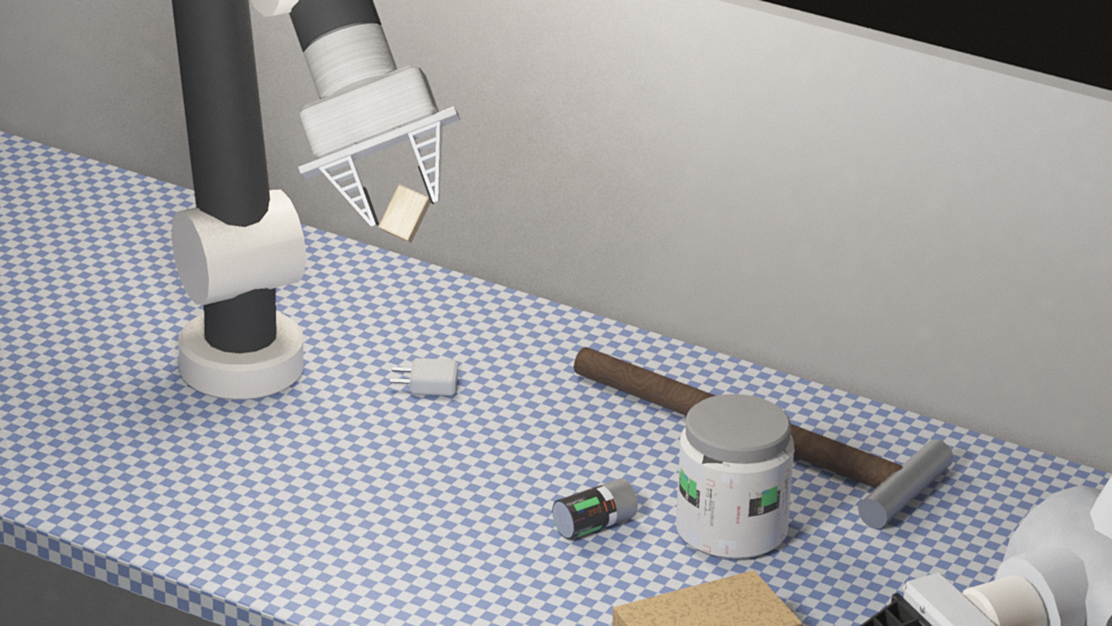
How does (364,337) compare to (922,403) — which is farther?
(922,403)

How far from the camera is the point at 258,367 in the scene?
2765 millimetres

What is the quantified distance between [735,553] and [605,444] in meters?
0.197

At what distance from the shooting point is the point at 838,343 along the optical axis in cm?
308.9

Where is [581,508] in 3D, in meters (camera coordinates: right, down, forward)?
(0.020, 0.155, 2.599)

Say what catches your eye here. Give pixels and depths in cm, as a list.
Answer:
- block (405, 214): 241.8 cm
- hammer (807, 443): 270.4 cm

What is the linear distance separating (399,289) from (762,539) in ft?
1.681

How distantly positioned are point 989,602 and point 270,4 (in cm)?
69.1

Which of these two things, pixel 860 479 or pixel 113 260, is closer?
pixel 860 479

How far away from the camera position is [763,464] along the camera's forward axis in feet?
8.377

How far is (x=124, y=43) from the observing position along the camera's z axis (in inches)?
132.97

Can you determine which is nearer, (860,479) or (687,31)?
(860,479)

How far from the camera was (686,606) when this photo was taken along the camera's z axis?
2.458 m

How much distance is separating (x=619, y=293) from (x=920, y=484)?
60.0 cm

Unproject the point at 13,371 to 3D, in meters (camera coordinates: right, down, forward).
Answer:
(-0.464, 0.050, 2.811)

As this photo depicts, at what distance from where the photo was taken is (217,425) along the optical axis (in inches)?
108.10

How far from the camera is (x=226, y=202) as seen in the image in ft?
8.910

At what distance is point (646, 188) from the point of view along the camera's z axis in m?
3.123
